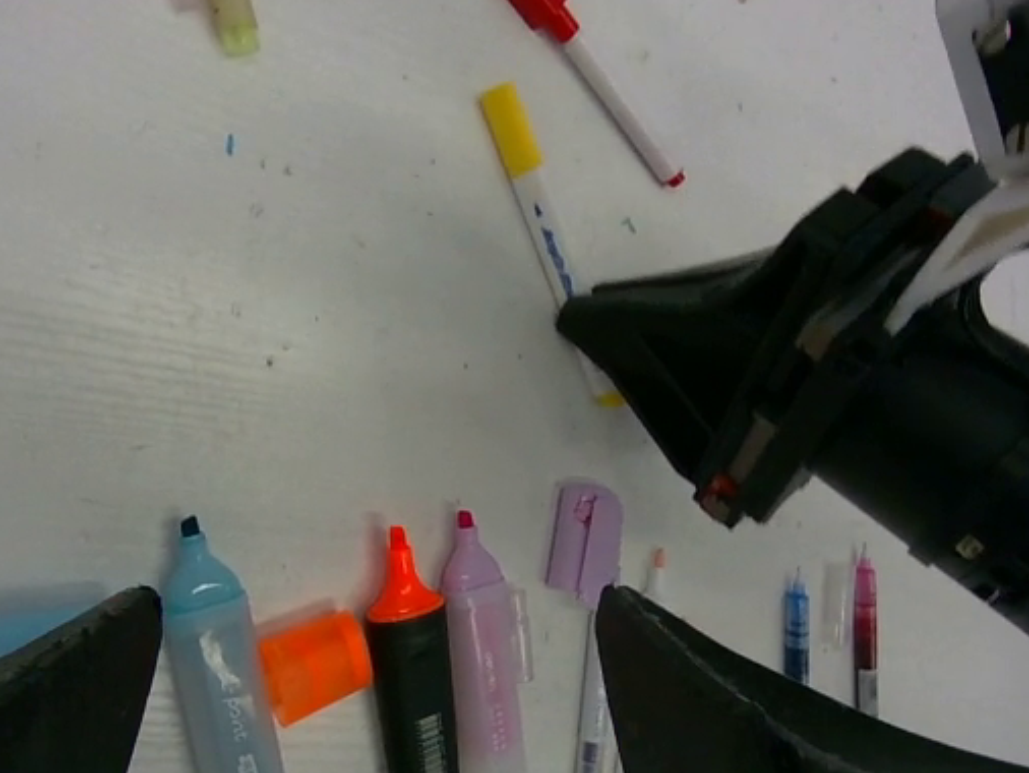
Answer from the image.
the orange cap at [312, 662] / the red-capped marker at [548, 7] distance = 23.4 cm
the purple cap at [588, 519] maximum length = 4.2 cm
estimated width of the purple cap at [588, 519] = 2.4 cm
